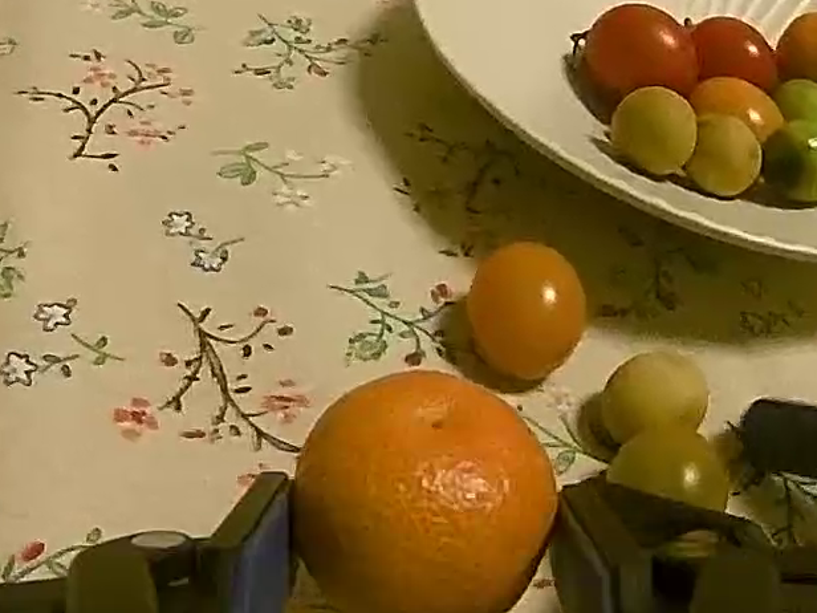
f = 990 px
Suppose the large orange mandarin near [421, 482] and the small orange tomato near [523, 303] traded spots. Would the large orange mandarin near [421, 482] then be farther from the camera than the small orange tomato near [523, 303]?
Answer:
Yes
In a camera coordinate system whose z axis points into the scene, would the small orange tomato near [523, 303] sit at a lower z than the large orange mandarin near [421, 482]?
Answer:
No
